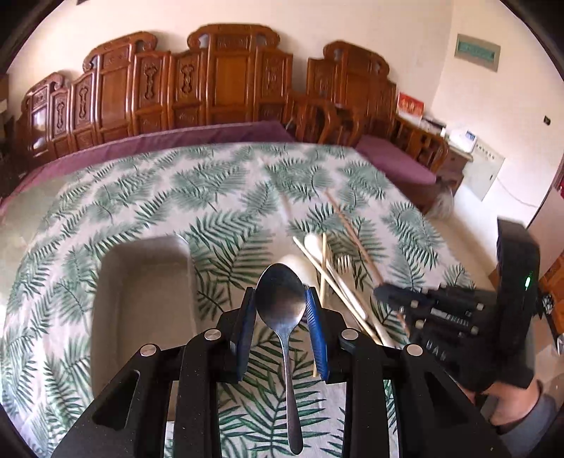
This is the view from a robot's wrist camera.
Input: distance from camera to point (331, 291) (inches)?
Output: It's about 11.2 inches away.
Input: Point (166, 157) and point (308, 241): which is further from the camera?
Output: Point (166, 157) lies farther out.
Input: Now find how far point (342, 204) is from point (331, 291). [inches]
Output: roughly 8.5 inches
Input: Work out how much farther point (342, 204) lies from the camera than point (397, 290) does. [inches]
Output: Around 9.8 inches deeper.
